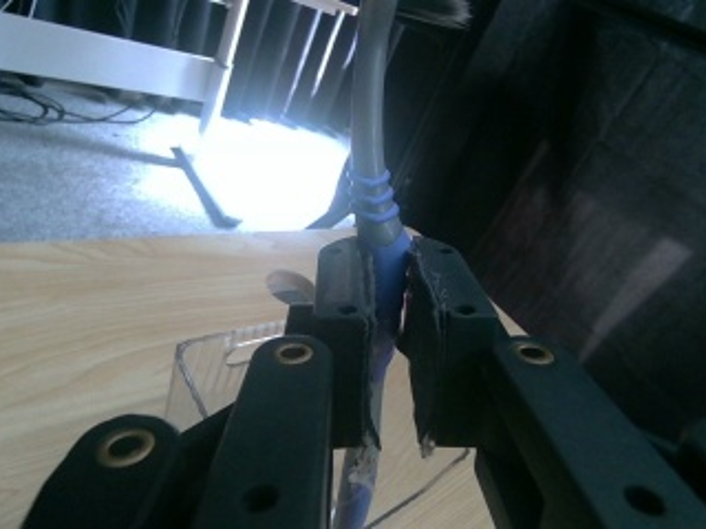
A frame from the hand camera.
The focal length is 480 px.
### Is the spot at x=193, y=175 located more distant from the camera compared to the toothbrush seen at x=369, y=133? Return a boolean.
True

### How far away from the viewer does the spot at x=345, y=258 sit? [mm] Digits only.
97

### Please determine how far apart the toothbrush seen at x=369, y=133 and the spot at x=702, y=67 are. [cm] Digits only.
130.6

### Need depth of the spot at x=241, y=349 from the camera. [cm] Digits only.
20.9

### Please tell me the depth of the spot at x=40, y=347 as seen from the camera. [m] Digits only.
0.284

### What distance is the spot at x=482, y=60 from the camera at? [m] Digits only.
1.475

